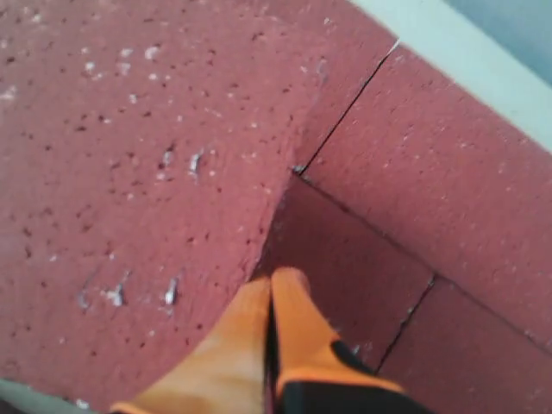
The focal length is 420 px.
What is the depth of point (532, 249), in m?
0.280
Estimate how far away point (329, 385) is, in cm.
6.7
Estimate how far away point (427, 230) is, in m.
0.273
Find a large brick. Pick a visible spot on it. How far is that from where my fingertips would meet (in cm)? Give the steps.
Where the fingertips would meet: at (273, 302), depth ≈ 12.0 cm
Large brick: at (366, 285), depth ≈ 26.6 cm
Forward = object depth - fingertip depth = 26.6 - 12.0 = 14.6 cm
Right of the fingertips ≈ 5.8 cm
Down from the fingertips ≈ 2.8 cm
Total distance = sqrt(forward^2 + right^2 + down^2) = sqrt(14.6^2 + 5.8^2 + 2.8^2) = 16.0 cm
